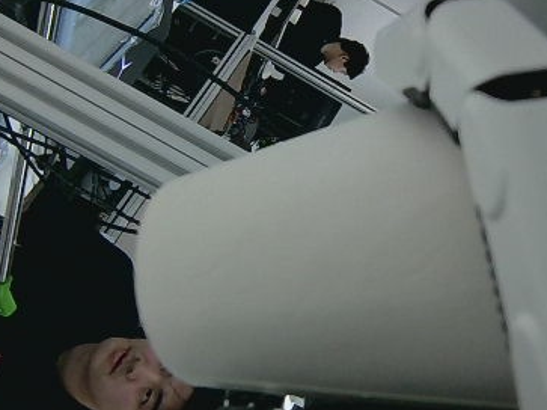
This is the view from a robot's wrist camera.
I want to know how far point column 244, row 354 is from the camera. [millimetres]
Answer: Point column 244, row 354 sits about 124 millimetres away.
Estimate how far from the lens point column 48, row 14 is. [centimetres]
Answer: I'd say 68.4 centimetres.
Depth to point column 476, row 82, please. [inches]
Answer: About 3.5 inches from the camera.
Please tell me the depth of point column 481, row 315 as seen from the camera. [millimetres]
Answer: Approximately 101 millimetres.
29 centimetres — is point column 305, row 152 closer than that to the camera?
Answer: yep
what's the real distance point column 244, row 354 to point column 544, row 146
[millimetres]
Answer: 67 millimetres or so.
